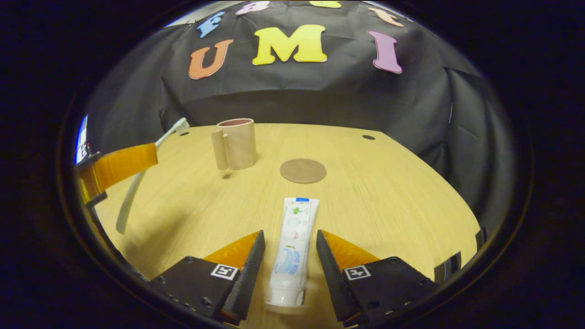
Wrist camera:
Relative to the camera, the spot at (263,115) sits at a depth of 643 millimeters.
Comparing the spot at (233,153) and the spot at (231,220), the more distant object is the spot at (233,153).
For the spot at (305,188) versus the spot at (369,96), closer to the camera is the spot at (305,188).
